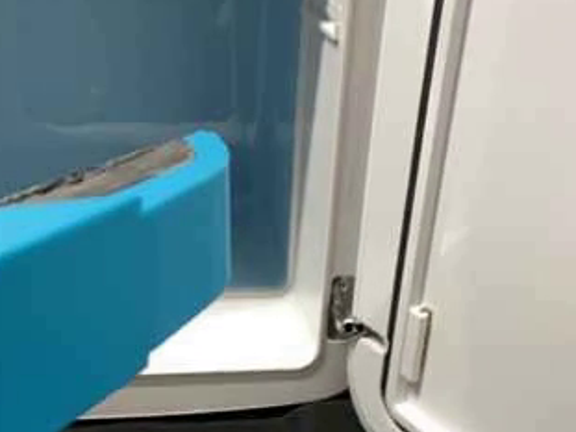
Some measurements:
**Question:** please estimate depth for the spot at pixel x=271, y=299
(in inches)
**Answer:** Looks like 17.7 in.

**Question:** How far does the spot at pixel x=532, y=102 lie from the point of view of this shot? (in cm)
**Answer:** Approximately 27.8 cm.

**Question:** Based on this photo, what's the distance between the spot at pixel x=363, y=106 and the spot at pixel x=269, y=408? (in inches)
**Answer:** About 6.3 in.

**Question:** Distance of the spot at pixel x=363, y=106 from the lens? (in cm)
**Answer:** Around 34.5 cm.

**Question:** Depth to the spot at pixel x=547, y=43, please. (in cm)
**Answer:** I'd say 27.0 cm.

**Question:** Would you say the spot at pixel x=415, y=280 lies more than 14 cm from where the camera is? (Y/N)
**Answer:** Y

